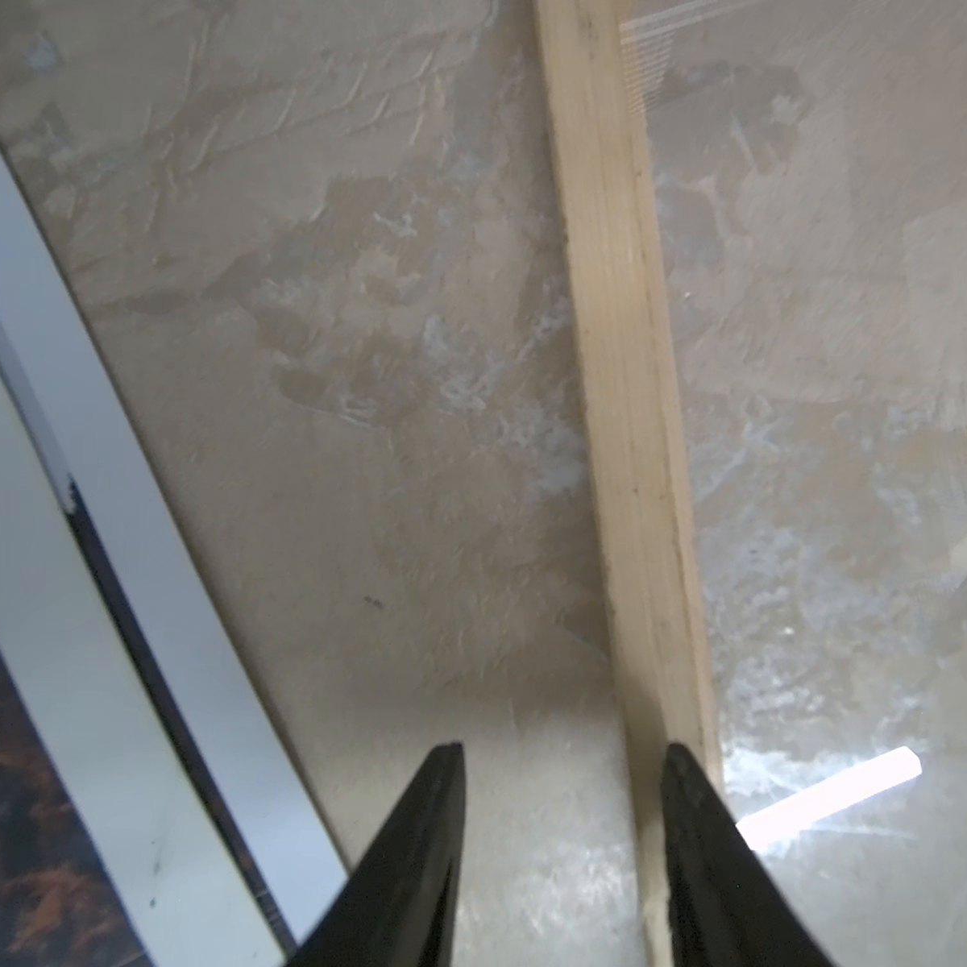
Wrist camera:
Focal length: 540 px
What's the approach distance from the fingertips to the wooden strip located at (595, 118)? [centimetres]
5.2 centimetres.
